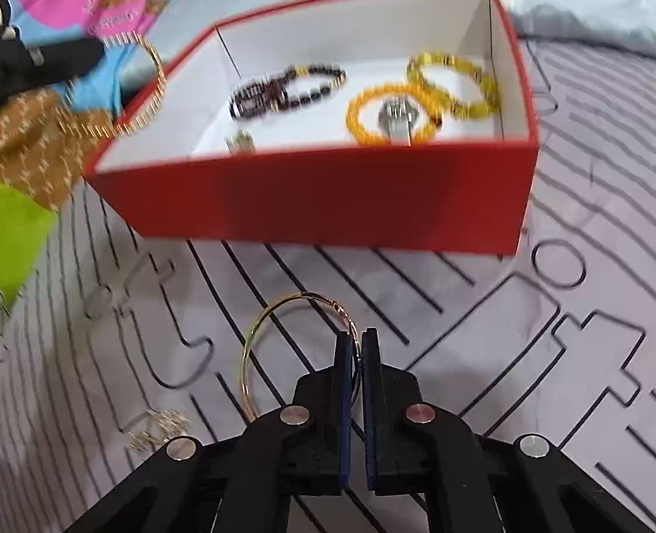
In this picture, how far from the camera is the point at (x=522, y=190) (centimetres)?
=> roughly 10.8 cm
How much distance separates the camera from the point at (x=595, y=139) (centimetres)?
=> roughly 15.8 cm
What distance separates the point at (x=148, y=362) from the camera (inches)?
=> roughly 6.8 in
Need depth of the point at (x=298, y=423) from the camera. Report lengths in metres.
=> roughly 0.076 m
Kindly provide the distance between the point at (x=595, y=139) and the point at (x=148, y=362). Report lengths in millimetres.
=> roughly 278 mm
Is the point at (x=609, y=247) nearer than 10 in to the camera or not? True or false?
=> true
